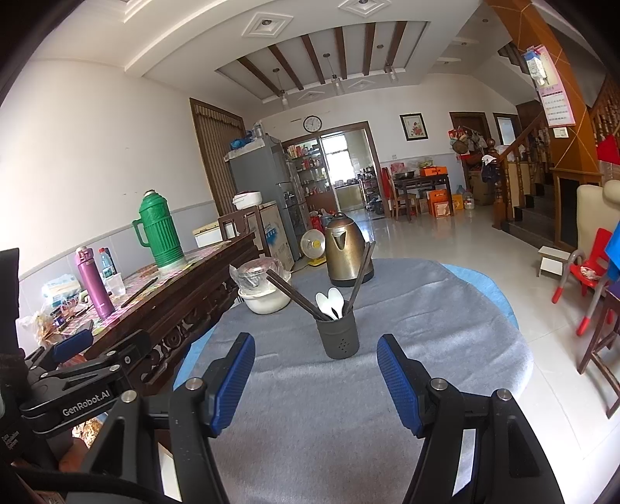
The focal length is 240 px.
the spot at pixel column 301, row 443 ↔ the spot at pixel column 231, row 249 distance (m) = 0.84
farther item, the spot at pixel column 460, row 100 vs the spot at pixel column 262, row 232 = spot at pixel column 460, row 100
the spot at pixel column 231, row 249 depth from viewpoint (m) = 0.97
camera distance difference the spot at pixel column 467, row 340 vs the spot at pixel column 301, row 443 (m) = 0.09
